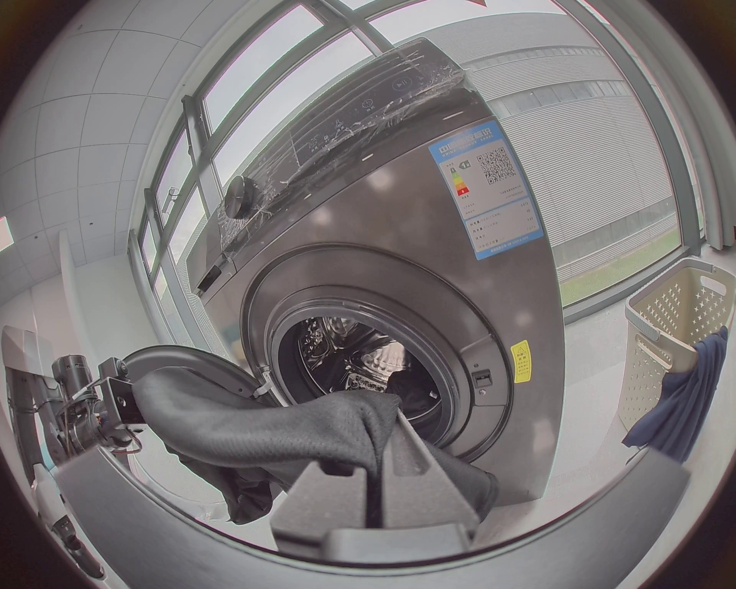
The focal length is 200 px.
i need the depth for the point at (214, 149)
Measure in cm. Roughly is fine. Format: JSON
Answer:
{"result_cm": 112}
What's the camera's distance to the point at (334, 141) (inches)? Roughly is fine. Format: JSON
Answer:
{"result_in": 6}
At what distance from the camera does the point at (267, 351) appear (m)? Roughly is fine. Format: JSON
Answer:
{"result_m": 0.33}
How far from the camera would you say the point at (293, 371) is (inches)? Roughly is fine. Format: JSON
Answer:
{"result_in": 15}
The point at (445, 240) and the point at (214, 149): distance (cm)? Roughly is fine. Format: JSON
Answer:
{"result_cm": 196}
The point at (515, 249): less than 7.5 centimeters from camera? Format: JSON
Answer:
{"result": false}
